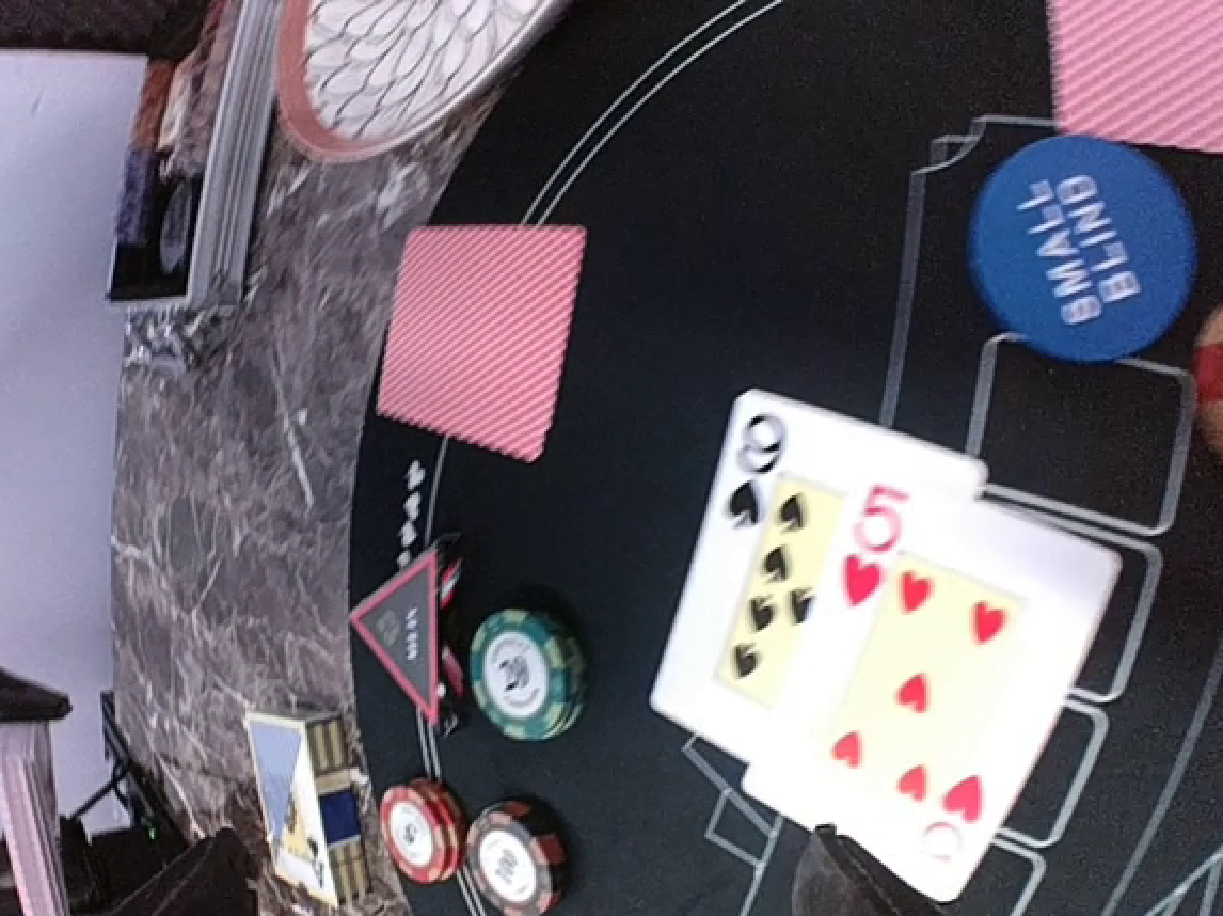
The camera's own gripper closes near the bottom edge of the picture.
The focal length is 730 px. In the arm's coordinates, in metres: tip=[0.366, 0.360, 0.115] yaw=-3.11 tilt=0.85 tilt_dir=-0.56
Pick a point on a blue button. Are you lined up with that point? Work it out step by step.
Blue button: pixel (1081, 229)
Spot straight below the gripper: (802, 722)
Gap right in the picture ~ 0.069 m
Gap up in the picture ~ 0.108 m
Picture right, in the arm's axes = (cos(yaw), sin(yaw)) = (cos(-3.11), sin(-3.11)) = (-1.000, -0.032)
Picture up, in the arm's axes = (-sin(yaw), cos(yaw)) = (0.032, -1.000)
Move = gap right * picture right + gap up * picture up = 0.069 * (-1.000, -0.032) + 0.108 * (0.032, -1.000) = (-0.066, -0.110) m
New position = tip + move = (0.366, 0.360) + (-0.066, -0.110) = (0.300, 0.250) m
Length of the move = sqrt((-0.066)**2 + (-0.110)**2) = 0.128 m
Lined up (within 0.02 m)? 0.128 >= 0.02, so no
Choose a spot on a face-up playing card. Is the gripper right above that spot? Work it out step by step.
Face-up playing card: pixel (923, 714)
Spot straight below the gripper: (802, 722)
Gap right in the picture ~ 0.030 m
Gap up in the picture ~ 0.006 m
Picture right, in the arm's axes = (cos(yaw), sin(yaw)) = (cos(-3.11), sin(-3.11)) = (-1.000, -0.032)
Picture up, in the arm's axes = (-sin(yaw), cos(yaw)) = (0.032, -1.000)
Move = gap right * picture right + gap up * picture up = 0.030 * (-1.000, -0.032) + 0.006 * (0.032, -1.000) = (-0.030, -0.007) m
New position = tip + move = (0.366, 0.360) + (-0.030, -0.007) = (0.336, 0.353) m
Length of the move = sqrt((-0.030)**2 + (-0.007)**2) = 0.031 m
Lined up (within 0.02 m)? 0.031 >= 0.02, so no
